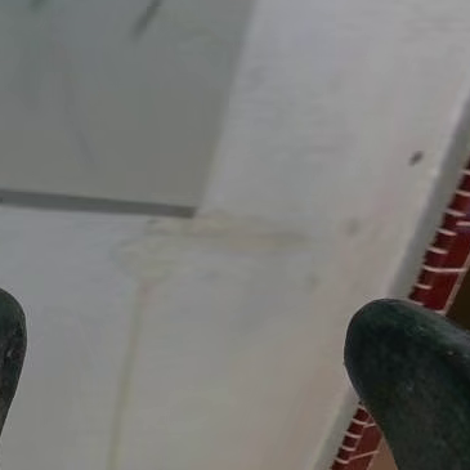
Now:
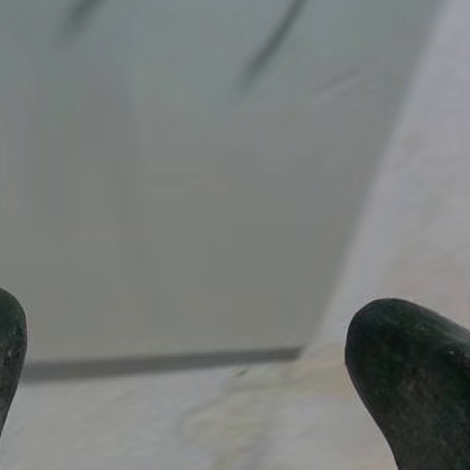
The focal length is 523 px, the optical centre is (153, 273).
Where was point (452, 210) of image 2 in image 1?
[296, 124]
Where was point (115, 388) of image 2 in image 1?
[69, 217]
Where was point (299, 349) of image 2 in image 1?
[193, 210]
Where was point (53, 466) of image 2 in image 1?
[34, 264]
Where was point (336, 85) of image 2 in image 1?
[192, 38]
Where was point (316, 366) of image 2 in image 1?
[207, 225]
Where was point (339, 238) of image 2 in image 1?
[209, 135]
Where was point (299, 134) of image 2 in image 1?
[171, 66]
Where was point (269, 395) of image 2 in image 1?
[175, 242]
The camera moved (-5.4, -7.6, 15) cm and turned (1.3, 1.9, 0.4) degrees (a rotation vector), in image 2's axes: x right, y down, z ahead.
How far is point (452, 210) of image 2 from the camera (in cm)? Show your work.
Same point in image 1: (296, 124)
Lens distortion: small
Corrected for the turn = (296, 124) rotated by (-1.3, -1.9, -0.4) degrees = (276, 137)
Parallax in x = 276 - 452 = -176 px
Pixels from centre = 276 - 153 = 123 px
Depth = (focal length * move right - pixels from centre * move ahead) / parallax = (523 * (-5.4) - 123 * 15) / (-176) = (-2824.2 - 1845) / (-176) = -4669.2 / (-176) = 26.5 cm
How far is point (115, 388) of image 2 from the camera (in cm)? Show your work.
Same point in image 1: (69, 217)
Lens distortion: small
Corrected for the turn = (69, 217) rotated by (-1.3, -1.9, -0.4) degrees = (51, 229)
Parallax in y = 229 - 388 = -159 px
Pixels from centre = 229 - 273 = -44 px
Depth = (focal length * move down - pixels from centre * move ahead) / parallax = (523 * (-7.6) - (-44) * 15) / (-159) = (-3974.8 - (-660)) / (-159) = -3314.8 / (-159) = 20.8 cm
